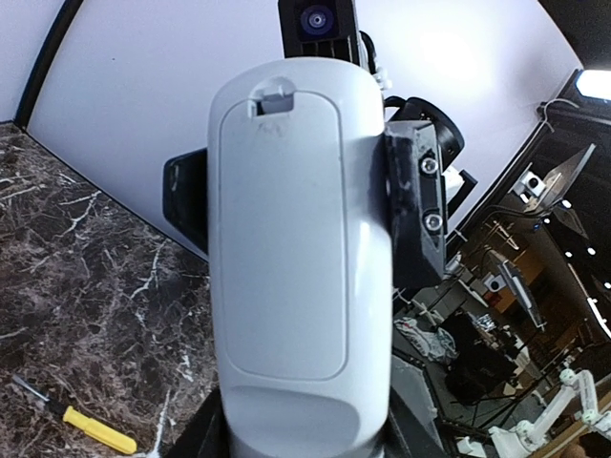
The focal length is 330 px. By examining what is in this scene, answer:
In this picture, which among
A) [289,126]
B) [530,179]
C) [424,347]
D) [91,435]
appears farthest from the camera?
[424,347]

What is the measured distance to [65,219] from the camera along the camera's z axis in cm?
45.3

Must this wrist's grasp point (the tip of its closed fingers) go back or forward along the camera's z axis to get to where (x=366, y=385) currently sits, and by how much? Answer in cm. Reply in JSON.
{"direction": "back", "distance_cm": 2.7}

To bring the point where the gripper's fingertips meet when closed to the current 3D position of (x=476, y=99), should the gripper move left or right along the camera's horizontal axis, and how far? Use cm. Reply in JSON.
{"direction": "right", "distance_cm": 37.6}

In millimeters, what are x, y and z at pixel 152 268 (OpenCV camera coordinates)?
(-249, 65, 521)

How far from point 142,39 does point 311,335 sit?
69.9cm

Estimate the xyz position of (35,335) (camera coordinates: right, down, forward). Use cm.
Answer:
(-30.4, 12.2, 28.2)

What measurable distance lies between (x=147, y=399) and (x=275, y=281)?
0.370 meters

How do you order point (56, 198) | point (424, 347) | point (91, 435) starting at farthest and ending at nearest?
point (424, 347), point (56, 198), point (91, 435)

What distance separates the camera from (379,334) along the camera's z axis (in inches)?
2.68

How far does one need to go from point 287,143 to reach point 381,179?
0.070 feet

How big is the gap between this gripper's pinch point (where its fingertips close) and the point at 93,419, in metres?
0.298

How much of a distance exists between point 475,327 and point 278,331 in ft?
12.072

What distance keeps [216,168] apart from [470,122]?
2.263ft

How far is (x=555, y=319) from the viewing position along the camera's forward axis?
3.496 meters

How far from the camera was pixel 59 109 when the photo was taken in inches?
22.80

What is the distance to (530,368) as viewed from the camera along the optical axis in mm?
3237

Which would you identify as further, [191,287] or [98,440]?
[191,287]

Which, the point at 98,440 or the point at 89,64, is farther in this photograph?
the point at 89,64

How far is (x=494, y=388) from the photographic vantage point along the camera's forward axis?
116.88 inches

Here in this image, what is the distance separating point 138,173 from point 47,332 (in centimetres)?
42.5

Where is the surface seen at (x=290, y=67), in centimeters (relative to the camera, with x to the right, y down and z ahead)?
(-0.2, -3.8, 6.9)

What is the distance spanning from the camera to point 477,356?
2.882 m

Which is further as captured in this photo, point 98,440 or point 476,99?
point 476,99

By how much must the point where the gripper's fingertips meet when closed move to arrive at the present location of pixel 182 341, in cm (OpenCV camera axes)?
(-17.1, 10.9, 35.1)

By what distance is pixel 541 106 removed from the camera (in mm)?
567

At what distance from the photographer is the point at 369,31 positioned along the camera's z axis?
53.8cm
